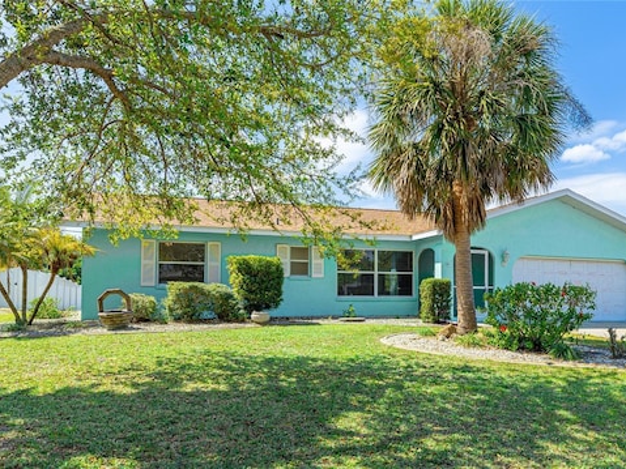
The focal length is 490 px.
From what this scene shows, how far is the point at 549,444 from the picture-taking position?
14.4 ft

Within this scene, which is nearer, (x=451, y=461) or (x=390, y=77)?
(x=451, y=461)

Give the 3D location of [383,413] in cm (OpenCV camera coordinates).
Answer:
(77, 195, 534)

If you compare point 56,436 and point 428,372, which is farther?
point 428,372

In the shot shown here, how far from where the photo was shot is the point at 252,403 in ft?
19.1

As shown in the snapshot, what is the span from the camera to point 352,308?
16.7m

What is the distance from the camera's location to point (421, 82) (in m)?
10.5

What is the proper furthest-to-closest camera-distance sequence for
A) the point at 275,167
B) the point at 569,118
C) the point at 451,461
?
the point at 569,118
the point at 275,167
the point at 451,461

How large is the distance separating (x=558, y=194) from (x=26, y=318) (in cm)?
1756

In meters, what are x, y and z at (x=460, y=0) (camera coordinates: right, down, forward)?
(3.24, -5.14, 10.61)

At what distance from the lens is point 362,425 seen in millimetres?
4948

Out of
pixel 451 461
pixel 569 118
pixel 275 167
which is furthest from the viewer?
pixel 569 118

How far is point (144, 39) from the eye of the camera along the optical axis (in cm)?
604

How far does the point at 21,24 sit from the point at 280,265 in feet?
35.2

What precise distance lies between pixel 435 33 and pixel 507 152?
120 inches

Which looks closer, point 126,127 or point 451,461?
point 451,461

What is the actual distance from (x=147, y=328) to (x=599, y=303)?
15.8 metres

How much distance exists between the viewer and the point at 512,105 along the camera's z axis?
10.6 metres

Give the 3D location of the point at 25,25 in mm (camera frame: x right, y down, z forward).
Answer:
(-3318, -2426, 6018)

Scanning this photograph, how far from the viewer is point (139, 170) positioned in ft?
29.0

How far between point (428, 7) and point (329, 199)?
3734 millimetres

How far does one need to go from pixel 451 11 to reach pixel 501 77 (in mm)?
1813

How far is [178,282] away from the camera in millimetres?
14910
